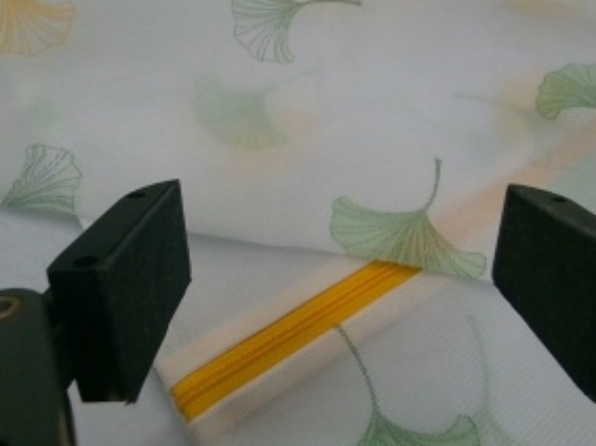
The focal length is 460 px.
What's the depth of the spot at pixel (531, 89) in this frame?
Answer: 21.3 centimeters
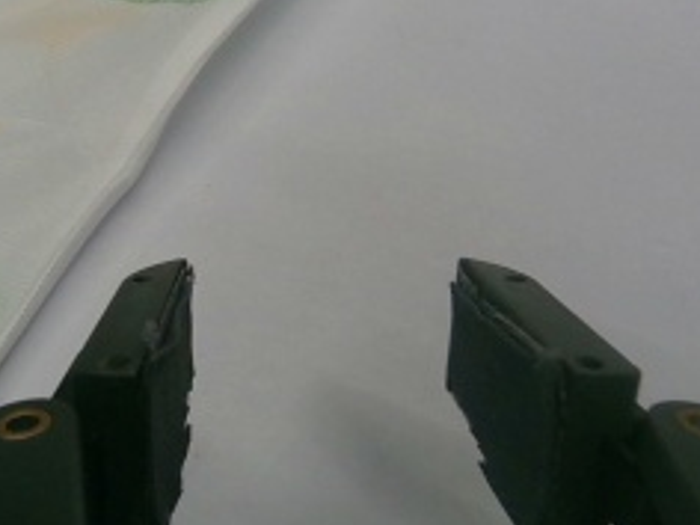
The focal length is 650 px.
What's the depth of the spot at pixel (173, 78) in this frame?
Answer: 18.8 centimeters
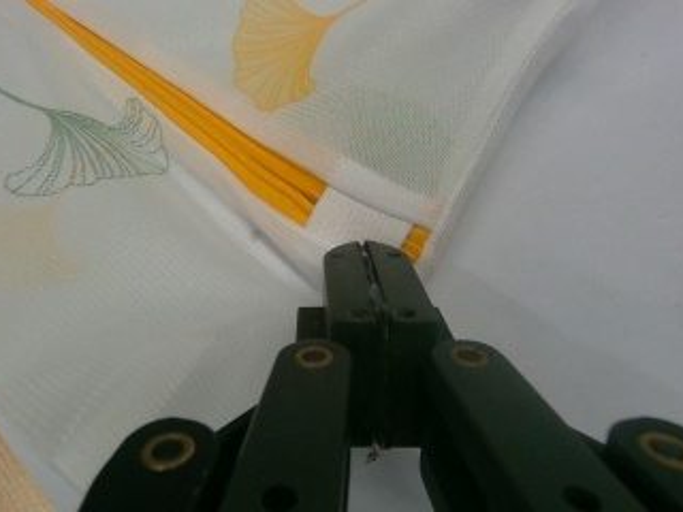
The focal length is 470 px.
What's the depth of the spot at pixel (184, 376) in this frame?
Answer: 9.8 centimeters
